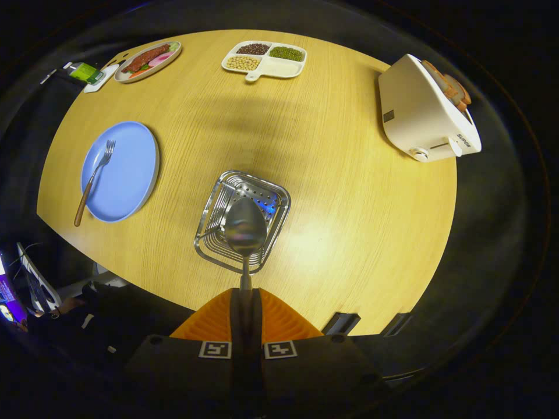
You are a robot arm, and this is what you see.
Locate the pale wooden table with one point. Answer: 325,174
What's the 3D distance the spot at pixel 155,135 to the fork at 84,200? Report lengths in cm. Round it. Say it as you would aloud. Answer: Twenty-one centimetres.
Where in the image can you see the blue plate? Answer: 127,171
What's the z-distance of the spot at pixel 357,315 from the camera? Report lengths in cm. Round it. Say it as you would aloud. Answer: Twenty-eight centimetres.
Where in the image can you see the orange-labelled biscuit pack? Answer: Orange-labelled biscuit pack not found.
